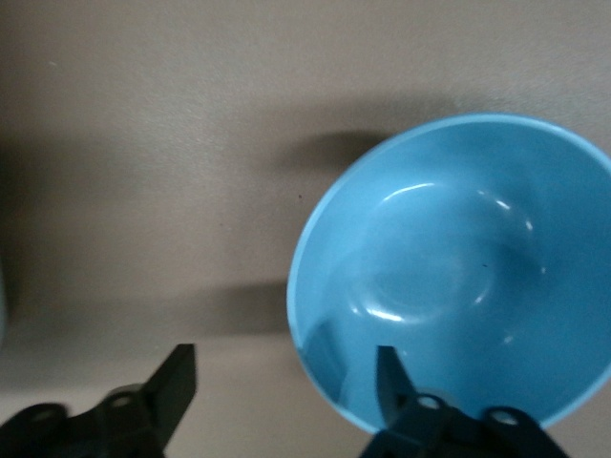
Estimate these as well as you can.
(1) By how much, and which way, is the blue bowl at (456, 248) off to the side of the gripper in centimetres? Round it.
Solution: 8 right
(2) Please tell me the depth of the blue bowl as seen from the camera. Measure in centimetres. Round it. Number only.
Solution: 18
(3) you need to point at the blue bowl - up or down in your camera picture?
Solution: up
